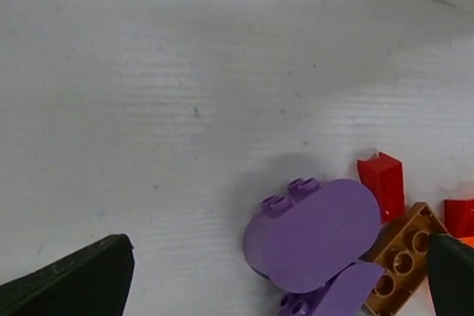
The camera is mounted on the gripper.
Question: Going sideways, which direction moves the gripper away from the purple half-round brick at (307, 234): right or left?
(A) left
(B) right
Answer: A

Question: Is the gripper's fingertip position past the purple half-round brick at (307, 234) after moving 100 millimetres forward?
(A) Yes
(B) No
Answer: A

